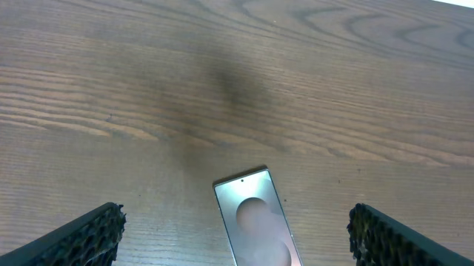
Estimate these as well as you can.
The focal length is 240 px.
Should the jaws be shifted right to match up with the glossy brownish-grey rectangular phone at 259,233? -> yes
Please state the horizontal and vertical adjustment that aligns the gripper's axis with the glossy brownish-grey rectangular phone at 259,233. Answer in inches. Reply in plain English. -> The alignment correction needed for the glossy brownish-grey rectangular phone at 259,233 in the tool frame is 1.0 in to the right and 6.6 in down.
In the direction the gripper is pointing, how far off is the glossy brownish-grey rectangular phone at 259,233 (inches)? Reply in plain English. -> The remaining forward travel before the fingers are even with the glossy brownish-grey rectangular phone at 259,233 is 5.4 in.
